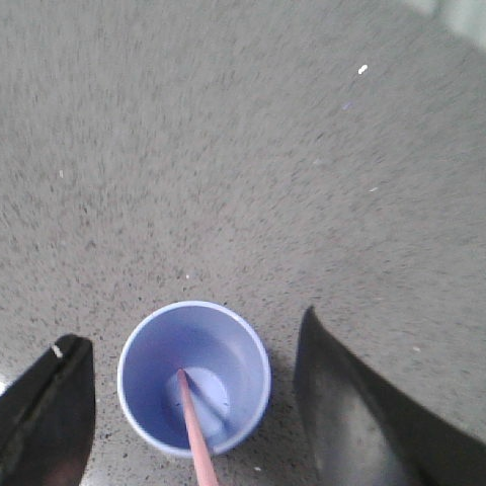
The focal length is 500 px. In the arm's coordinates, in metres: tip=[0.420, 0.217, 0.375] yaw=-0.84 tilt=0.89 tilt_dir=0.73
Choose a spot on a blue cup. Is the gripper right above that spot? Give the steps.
Blue cup: at (196, 336)
Where the gripper would land: (195, 446)
Error right in the image ≈ 0.003 m
Error up in the image ≈ 0.068 m
Image right, in the arm's axes = (cos(yaw), sin(yaw)) = (cos(-0.84), sin(-0.84)) = (0.667, -0.745)
Image up, in the arm's axes = (-sin(yaw), cos(yaw)) = (0.745, 0.667)
Move = error right · image right + error up · image up = 0.003 · (0.667, -0.745) + 0.068 · (0.745, 0.667) = (0.053, 0.043) m
Goal = tip + move = (0.420, 0.217) + (0.053, 0.043) = (0.473, 0.260) m
Length of the move = √(0.053² + 0.043²) = 0.068 m
Lined up (within 0.02 m)? 0.068 ≥ 0.02, so no
